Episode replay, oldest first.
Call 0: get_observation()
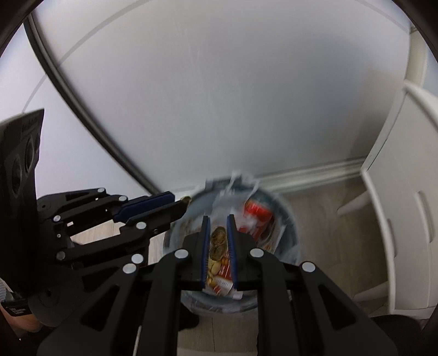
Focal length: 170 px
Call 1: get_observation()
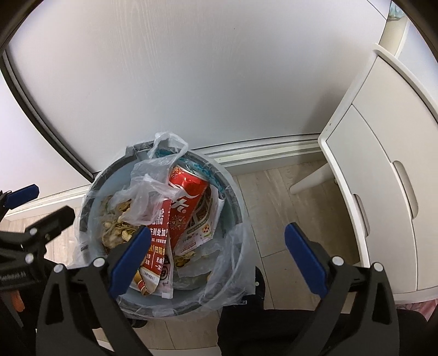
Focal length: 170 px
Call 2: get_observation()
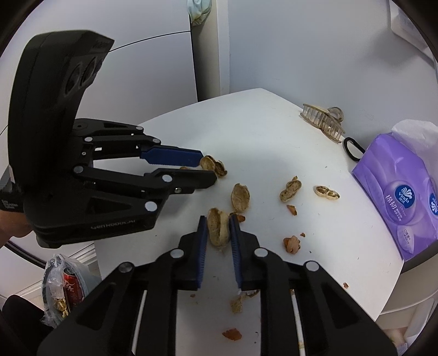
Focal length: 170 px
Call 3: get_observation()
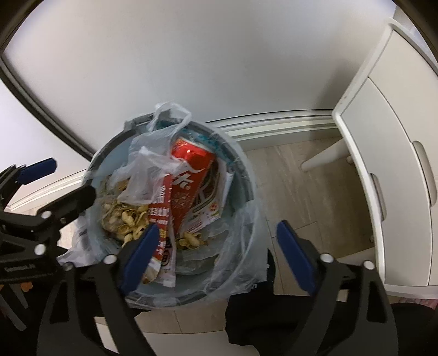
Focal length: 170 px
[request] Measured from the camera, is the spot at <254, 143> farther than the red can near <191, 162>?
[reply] yes
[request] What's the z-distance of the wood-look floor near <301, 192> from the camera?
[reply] around 19.7 inches
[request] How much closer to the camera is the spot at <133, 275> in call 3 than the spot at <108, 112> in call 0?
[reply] 9.0 inches
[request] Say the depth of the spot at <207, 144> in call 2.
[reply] around 7.5 inches
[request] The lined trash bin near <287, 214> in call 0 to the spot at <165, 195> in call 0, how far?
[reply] around 8.3 inches
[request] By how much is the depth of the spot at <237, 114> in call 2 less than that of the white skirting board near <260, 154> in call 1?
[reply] 11.6 inches
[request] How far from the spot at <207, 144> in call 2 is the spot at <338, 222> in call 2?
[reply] around 6.3 inches
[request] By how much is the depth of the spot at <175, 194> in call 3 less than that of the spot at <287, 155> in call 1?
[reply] 13.8 inches
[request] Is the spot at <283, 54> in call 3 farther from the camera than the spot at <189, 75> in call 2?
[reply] no
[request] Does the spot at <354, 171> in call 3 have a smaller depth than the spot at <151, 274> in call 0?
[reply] no
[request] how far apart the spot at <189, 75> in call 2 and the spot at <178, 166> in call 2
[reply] around 12.2 inches
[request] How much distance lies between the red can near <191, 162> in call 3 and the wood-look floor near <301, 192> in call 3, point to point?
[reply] around 17.1 inches
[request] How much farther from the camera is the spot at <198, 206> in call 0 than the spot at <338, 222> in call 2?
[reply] 8.9 inches
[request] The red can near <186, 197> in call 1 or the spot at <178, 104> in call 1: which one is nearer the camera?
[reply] the red can near <186, 197> in call 1
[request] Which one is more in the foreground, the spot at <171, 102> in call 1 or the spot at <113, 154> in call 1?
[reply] the spot at <171, 102> in call 1
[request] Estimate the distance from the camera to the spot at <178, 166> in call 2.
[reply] around 6.8 inches
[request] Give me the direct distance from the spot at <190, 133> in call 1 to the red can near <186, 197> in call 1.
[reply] around 10.3 inches
